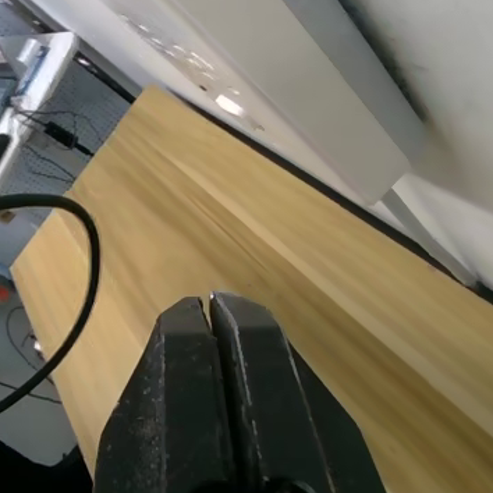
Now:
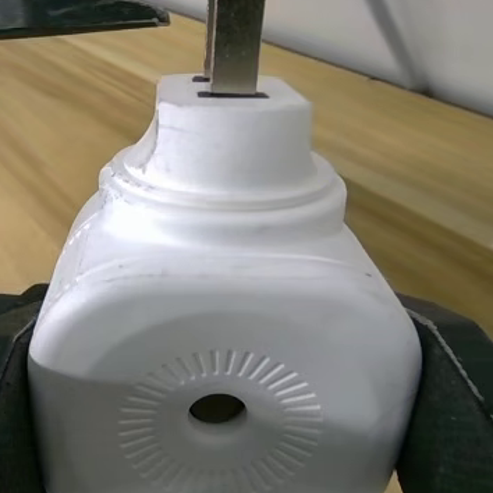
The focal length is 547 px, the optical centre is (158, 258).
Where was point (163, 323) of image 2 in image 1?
out of view
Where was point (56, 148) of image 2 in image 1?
[153, 263]
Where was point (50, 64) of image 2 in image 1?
[157, 183]
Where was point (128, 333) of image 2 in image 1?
out of view
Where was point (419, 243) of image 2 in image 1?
[457, 436]
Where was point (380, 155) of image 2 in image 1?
[432, 344]
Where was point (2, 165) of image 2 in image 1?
[106, 266]
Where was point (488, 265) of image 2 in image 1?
out of view
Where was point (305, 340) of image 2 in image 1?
out of view
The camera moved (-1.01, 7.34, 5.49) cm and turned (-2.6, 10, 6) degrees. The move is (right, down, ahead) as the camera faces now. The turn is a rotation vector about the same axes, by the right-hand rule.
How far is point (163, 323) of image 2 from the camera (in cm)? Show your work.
Same point in image 1: out of view, so can't triangulate
Depth by eye ~ 7.0 cm
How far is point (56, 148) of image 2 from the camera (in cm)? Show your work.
Same point in image 1: (153, 263)
Lens distortion: small
Without the rotation = (153, 263) rotated by (2.6, -10, -6) degrees = (56, 244)
Disparity in y = 244 - 148 = 96 px
Pixels from centre = 244 - 258 = -14 px
Depth = (focal length * move down - pixels from centre * move ahead) / disparity = (547 * 7.34 - (-14) * 5.49) / 96 = (4014.98 - (-76.86)) / 96 = 4091.84 / 96 = 42.6 cm
